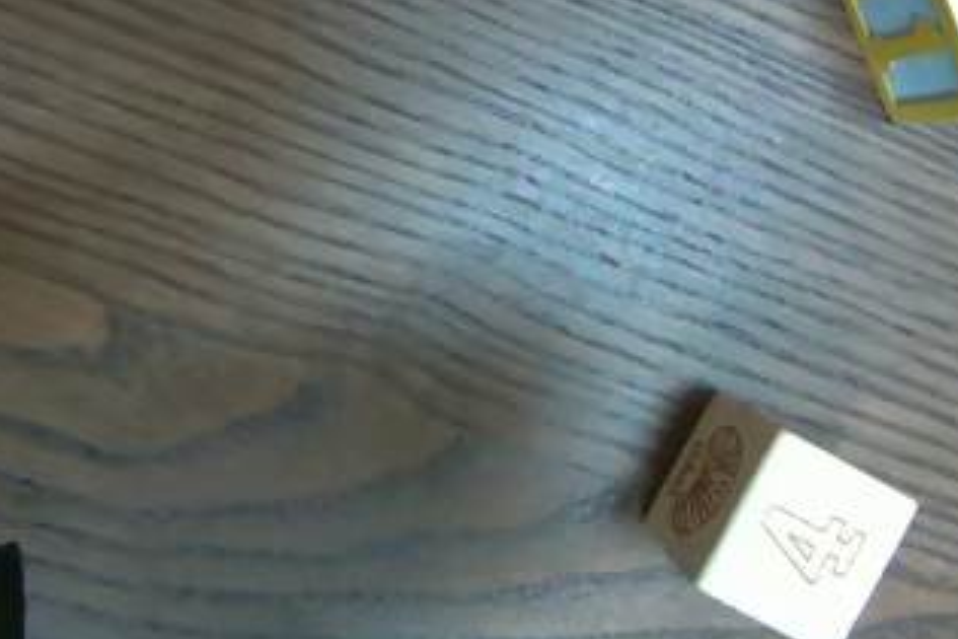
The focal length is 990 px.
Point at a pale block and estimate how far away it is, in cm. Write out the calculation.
Pixel: (777, 521)
Opposite edges: (674, 470), (876, 583)
Size in the image = √((876 - 674)² + (583 - 470)²) = 231 px
Physical size ≈ 3.8 cm
Depth = focal length · physical size / size in the image = 990 · 3.8 / 231 = 16.3 cm
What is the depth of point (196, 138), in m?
0.174
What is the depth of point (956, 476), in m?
0.200
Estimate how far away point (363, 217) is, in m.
0.179
